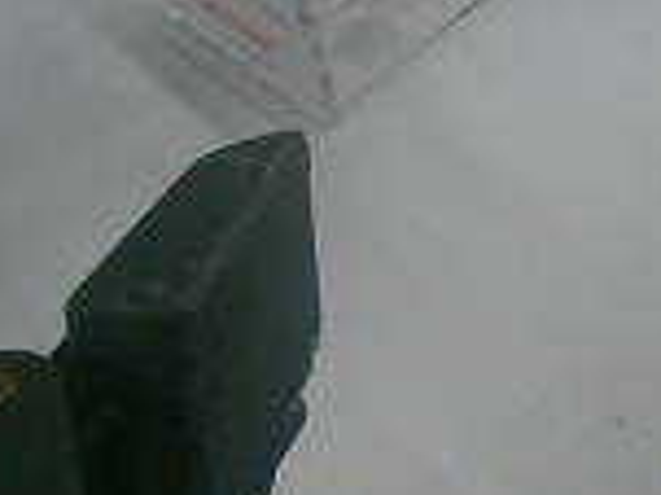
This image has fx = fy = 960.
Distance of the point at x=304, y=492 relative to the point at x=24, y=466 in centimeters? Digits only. 14.5
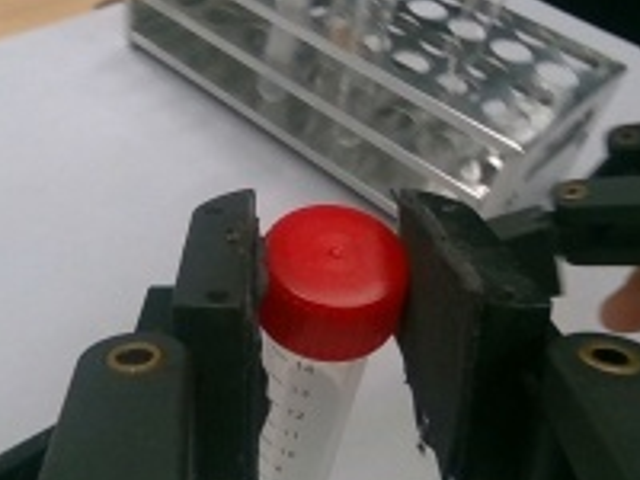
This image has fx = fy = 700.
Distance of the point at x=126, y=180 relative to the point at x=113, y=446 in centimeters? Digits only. 28.5
